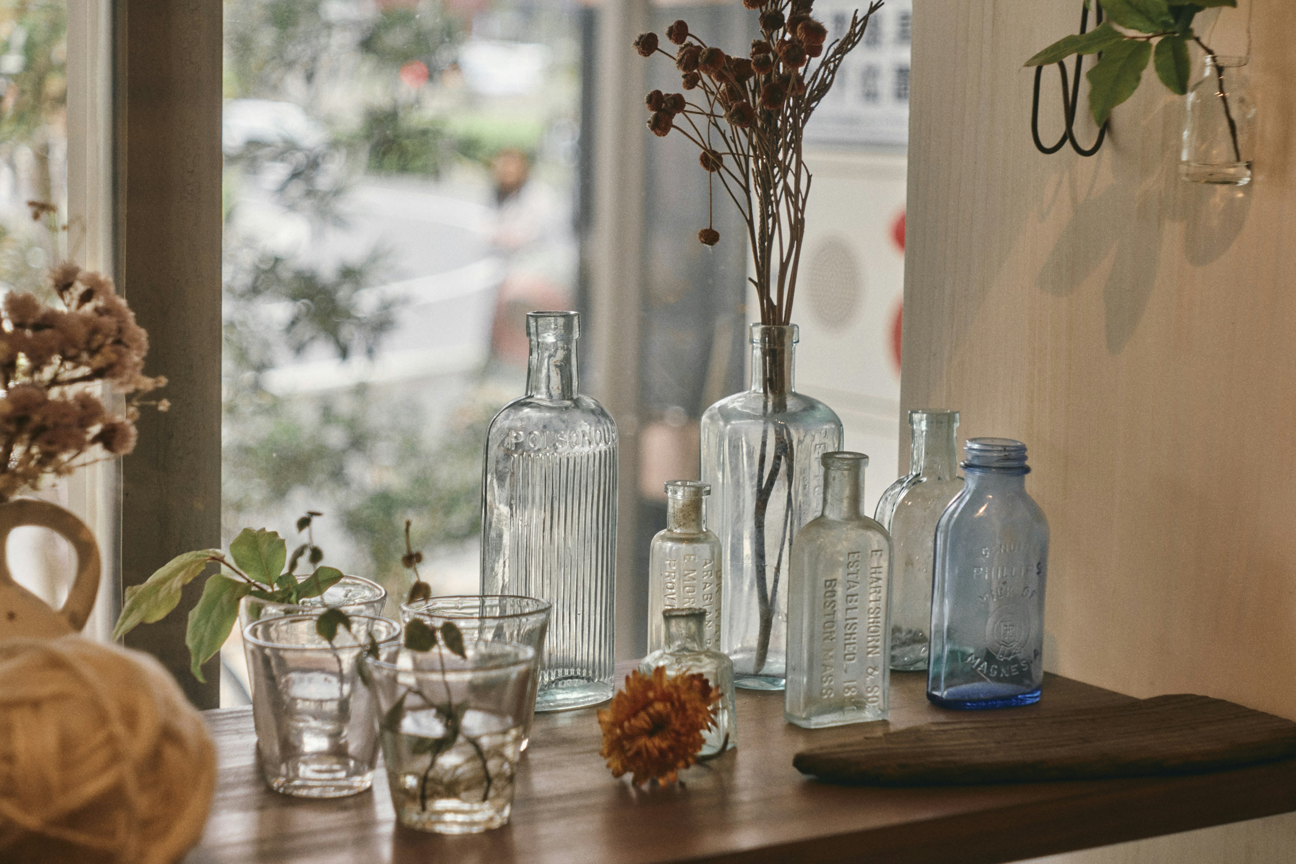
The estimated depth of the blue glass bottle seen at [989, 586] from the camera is one hundred six centimetres.
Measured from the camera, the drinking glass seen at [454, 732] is eighty-nine centimetres away.
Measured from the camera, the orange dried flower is ninety-three centimetres away.
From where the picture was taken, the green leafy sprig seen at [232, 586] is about one hundred one centimetres away.
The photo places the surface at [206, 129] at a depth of one hundred thirty-six centimetres.
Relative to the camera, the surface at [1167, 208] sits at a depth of one hundred seven centimetres.
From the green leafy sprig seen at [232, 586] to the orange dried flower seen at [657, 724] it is twenty-four centimetres.
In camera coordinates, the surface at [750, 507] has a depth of one hundred eleven centimetres.
